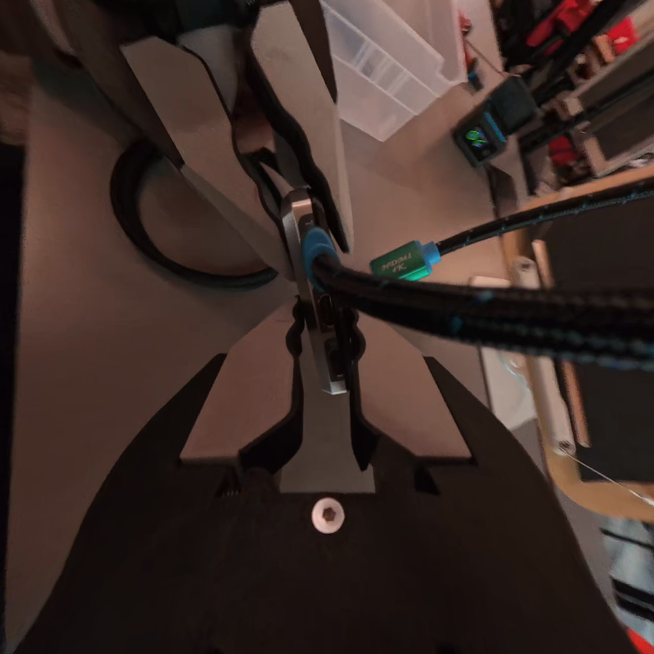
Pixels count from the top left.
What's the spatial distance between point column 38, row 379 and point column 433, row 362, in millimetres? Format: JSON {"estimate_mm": 199}
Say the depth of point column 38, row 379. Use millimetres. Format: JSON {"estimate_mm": 147}
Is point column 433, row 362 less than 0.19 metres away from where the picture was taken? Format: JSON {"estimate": true}
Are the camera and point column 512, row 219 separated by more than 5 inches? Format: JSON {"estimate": true}
